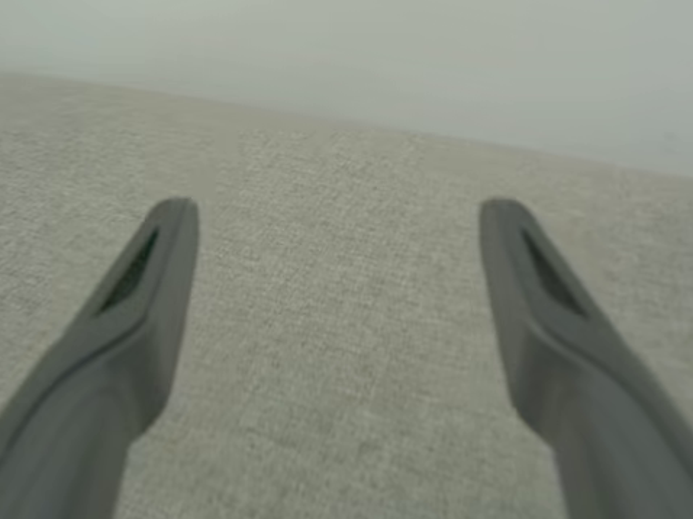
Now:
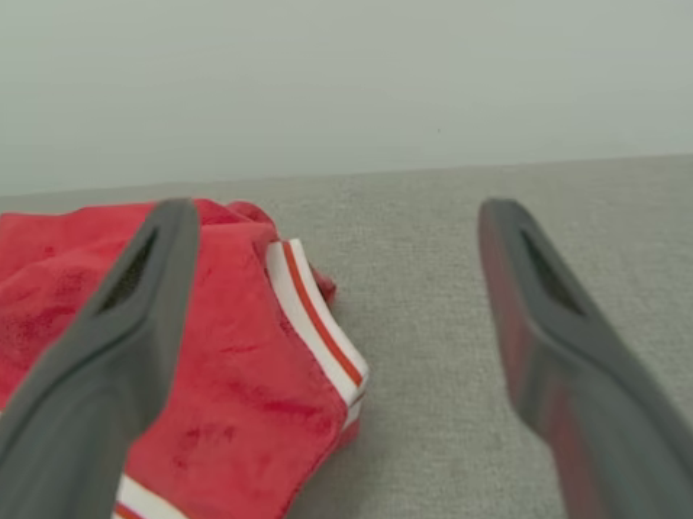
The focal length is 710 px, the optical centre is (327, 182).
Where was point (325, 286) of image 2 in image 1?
hidden
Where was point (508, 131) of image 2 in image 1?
out of view
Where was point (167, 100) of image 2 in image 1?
out of view
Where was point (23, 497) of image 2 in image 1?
on the gripper
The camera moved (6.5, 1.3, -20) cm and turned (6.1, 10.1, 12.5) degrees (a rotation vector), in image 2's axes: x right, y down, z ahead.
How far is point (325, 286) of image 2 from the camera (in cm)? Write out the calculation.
Same point in image 1: hidden, so can't triangulate
Depth ≈ 36.1 cm
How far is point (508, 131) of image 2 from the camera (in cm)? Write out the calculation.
Same point in image 1: out of view, so can't triangulate
Depth ≈ 67.9 cm
